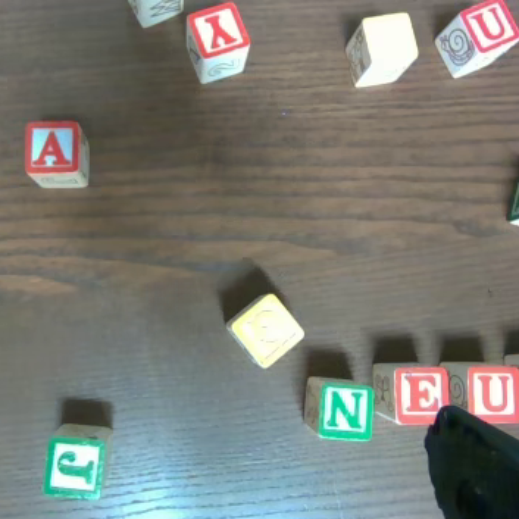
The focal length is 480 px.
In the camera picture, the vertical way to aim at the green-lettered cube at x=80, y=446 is down.
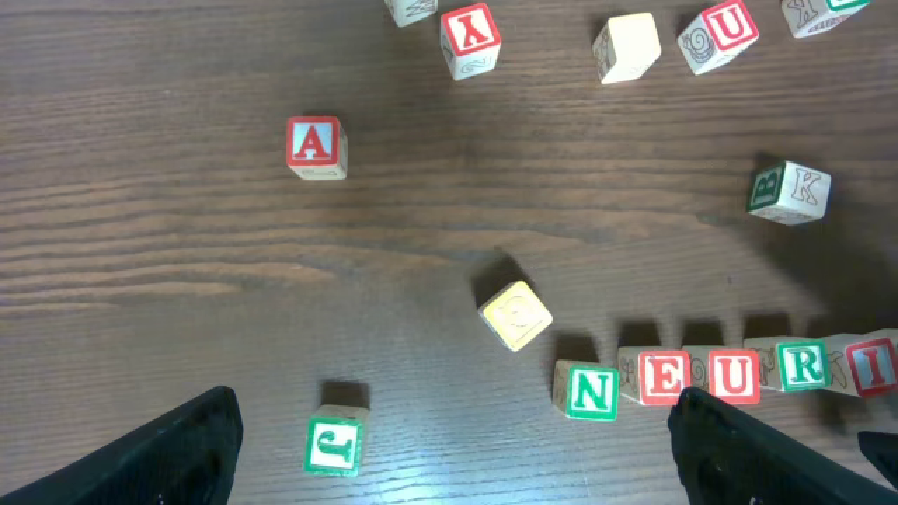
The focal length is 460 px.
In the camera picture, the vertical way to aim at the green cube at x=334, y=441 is down.
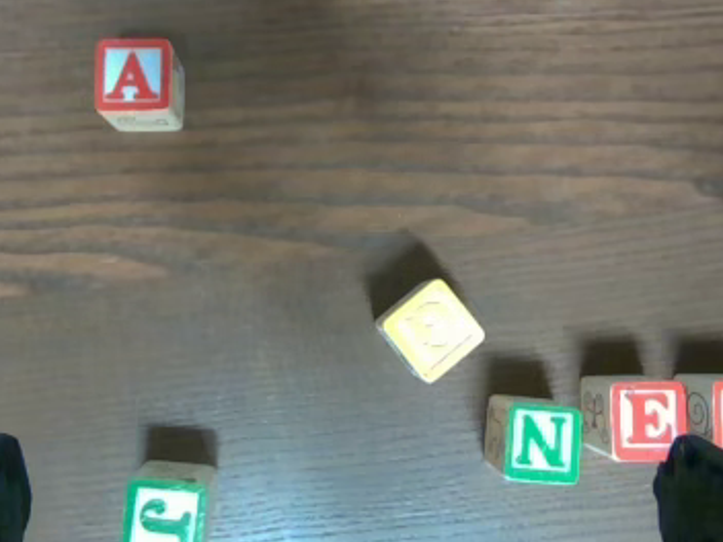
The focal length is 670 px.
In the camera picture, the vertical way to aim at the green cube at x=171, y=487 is down.
